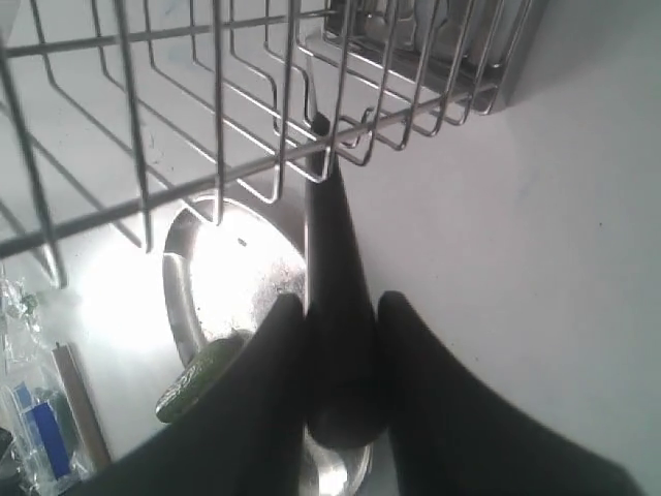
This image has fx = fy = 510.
The point at x=200, y=423 has a depth from the camera of 3 inches.
Taking depth into account, the point at x=574, y=136 and the point at x=403, y=55 are 3 inches apart.
Looking through the camera, the point at x=403, y=55 is about 10 inches away.
The point at x=642, y=146 lies at a distance from the point at x=128, y=467 of about 8 inches.
The point at x=574, y=136 and the point at x=285, y=360 differ in depth, and the closer of them is the point at x=285, y=360.
From the camera's viewpoint, the closer of the point at x=642, y=146 and the point at x=128, y=467 is the point at x=128, y=467.
